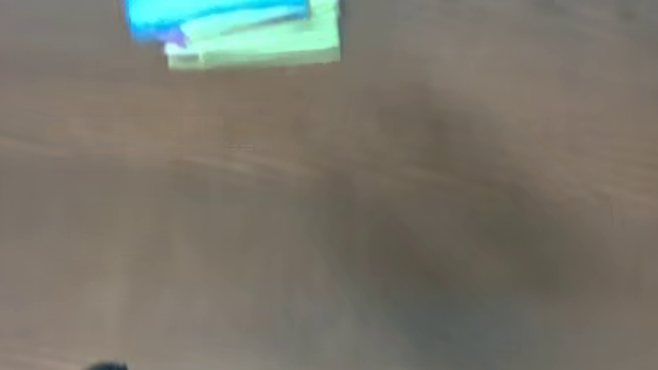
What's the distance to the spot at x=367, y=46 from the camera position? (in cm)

57.3

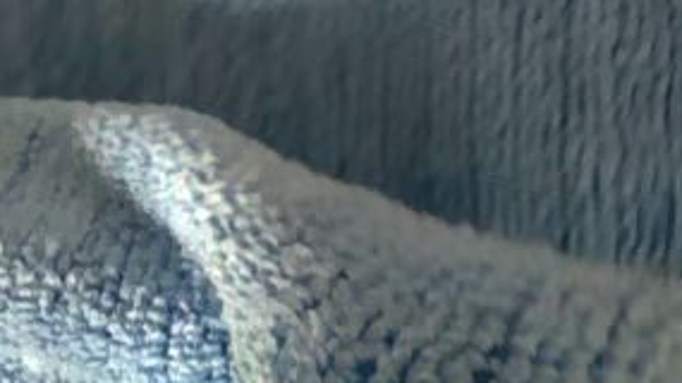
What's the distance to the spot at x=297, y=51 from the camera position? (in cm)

13.6

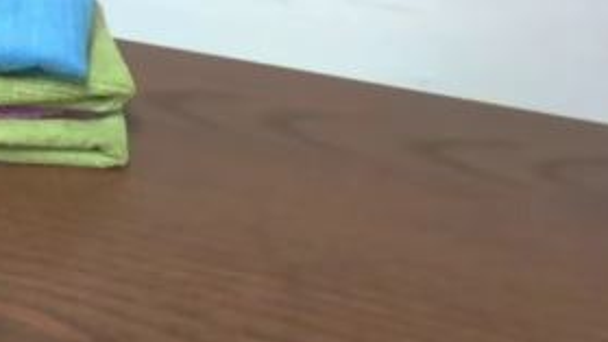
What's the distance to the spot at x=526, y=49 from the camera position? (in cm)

66.7

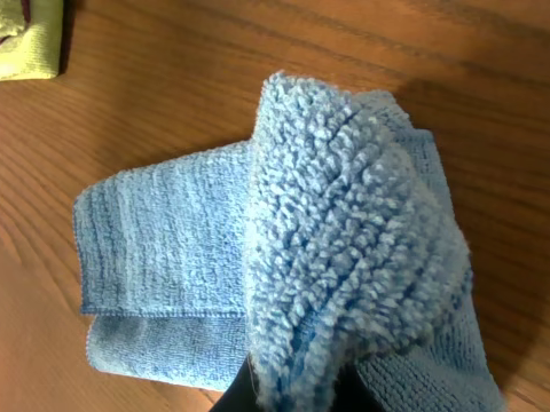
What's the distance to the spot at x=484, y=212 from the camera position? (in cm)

12.8

